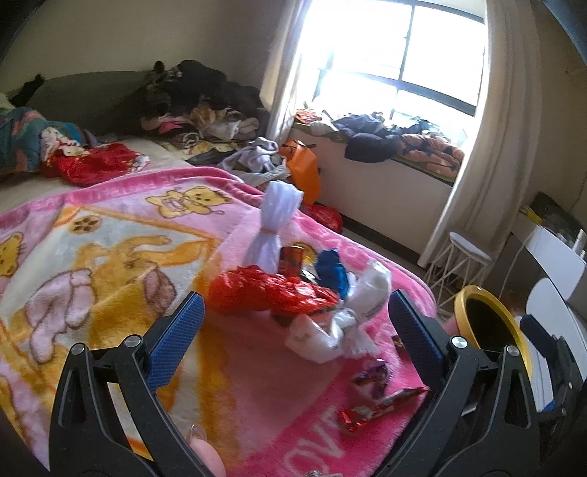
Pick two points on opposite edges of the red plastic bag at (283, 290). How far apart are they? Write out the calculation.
Real span ≈ 14.5 cm
Edges: (209, 289), (334, 291)
Span in the image = sqrt((334 - 209)^2 + (291 - 289)^2) = 125 px
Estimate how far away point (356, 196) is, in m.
1.645
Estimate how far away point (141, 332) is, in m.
0.199
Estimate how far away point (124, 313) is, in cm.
20.5
